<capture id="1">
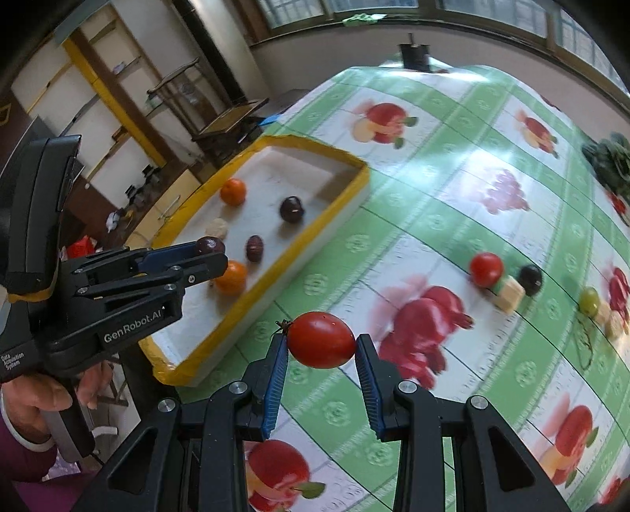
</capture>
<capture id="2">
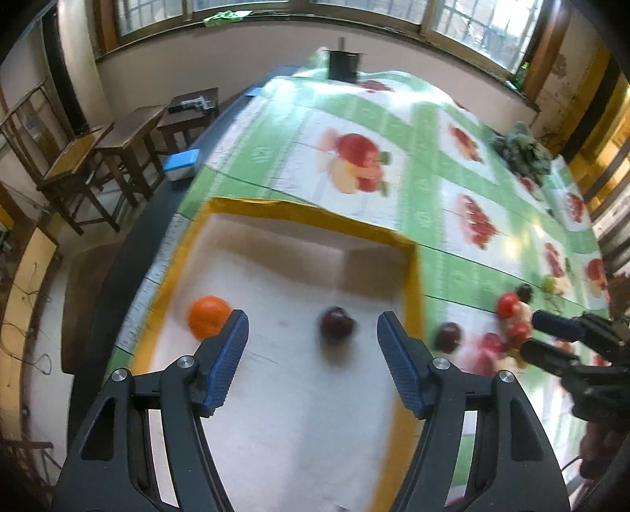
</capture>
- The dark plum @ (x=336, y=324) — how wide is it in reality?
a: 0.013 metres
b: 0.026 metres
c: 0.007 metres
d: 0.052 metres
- b
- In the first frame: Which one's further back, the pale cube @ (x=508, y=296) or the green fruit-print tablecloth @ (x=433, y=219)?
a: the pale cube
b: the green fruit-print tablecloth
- b
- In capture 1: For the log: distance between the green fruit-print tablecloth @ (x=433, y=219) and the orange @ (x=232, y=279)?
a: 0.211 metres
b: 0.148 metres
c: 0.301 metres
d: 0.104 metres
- a
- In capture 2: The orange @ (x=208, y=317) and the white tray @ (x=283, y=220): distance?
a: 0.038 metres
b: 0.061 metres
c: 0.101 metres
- c
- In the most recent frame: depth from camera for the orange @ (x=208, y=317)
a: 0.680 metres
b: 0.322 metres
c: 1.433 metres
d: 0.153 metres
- d
